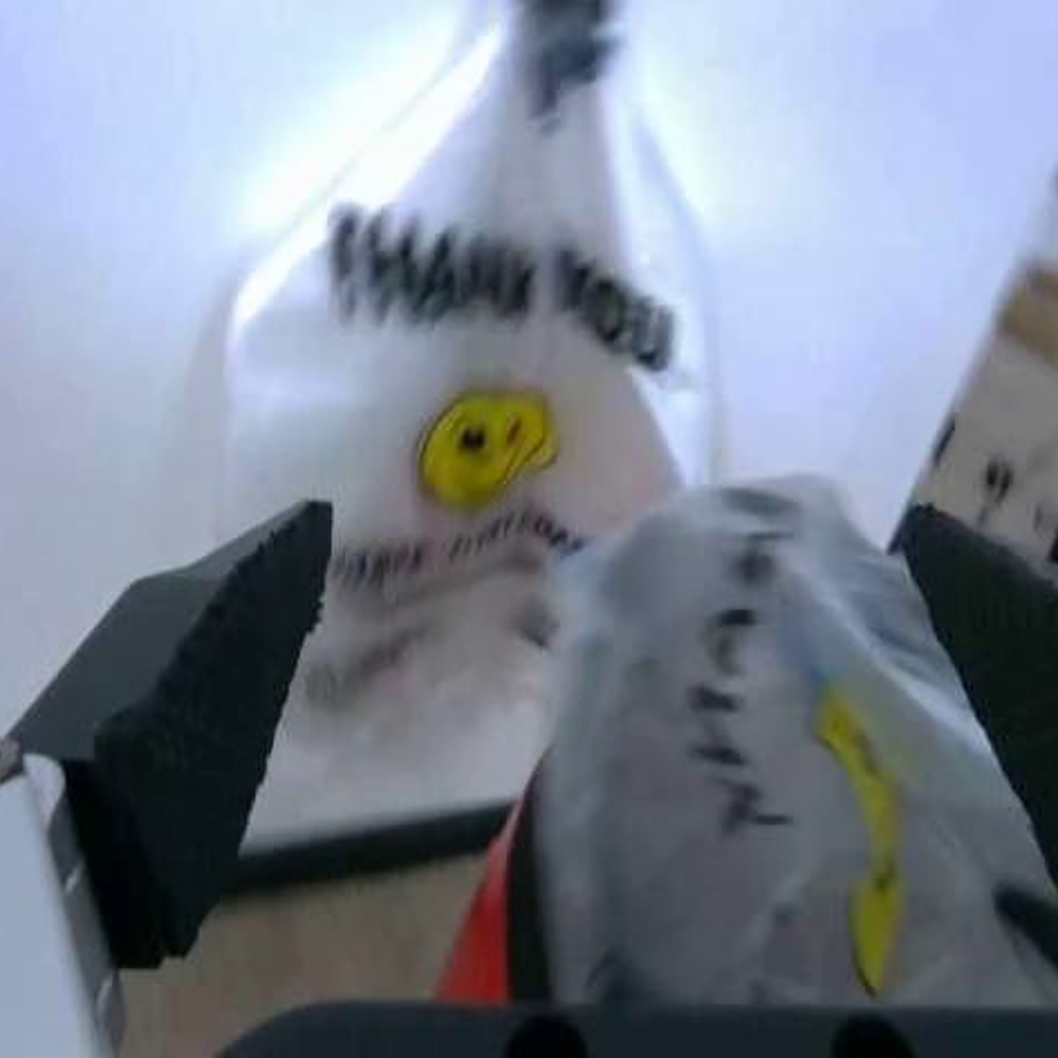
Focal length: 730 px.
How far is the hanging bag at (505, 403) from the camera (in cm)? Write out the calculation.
True span ≈ 29.5 cm
Endpoints: (228, 427), (710, 386)
Span in the image = √((710 − 228)² + (427 − 386)²) = 484 px
Distance from the camera = focal length × true span / span in the image = 730 × 29.5 / 484 = 44.5 cm
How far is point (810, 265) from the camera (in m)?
0.563
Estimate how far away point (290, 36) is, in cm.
35.9
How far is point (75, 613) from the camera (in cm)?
43.8
